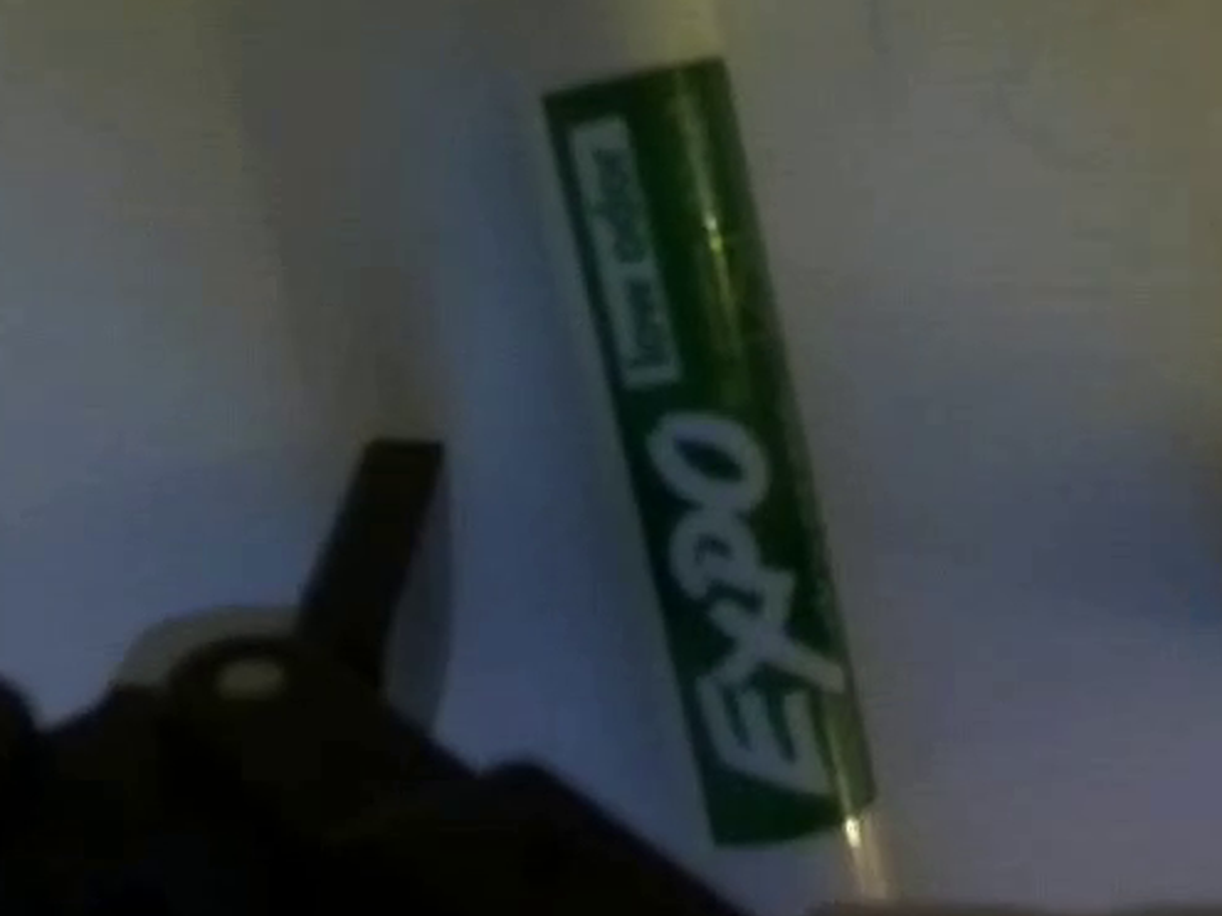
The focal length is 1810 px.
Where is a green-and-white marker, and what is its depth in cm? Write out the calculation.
Pixel: (623, 53)
Edge pixels: (607, 414), (788, 376)
Apparent size = sqrt((788 - 607)^2 + (414 - 376)^2) = 185 px
Physical size ≈ 1.5 cm
Depth = focal length * physical size / apparent size = 1810 * 1.5 / 185 = 14.7 cm
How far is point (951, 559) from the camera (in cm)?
16.5
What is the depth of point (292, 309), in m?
0.162
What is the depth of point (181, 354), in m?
0.161
